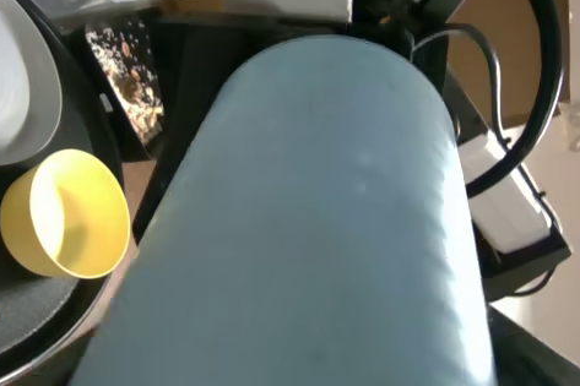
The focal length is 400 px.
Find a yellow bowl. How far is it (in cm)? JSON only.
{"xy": [65, 212], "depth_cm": 39.6}
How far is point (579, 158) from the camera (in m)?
2.43
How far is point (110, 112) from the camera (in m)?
0.50
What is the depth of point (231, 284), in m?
0.06
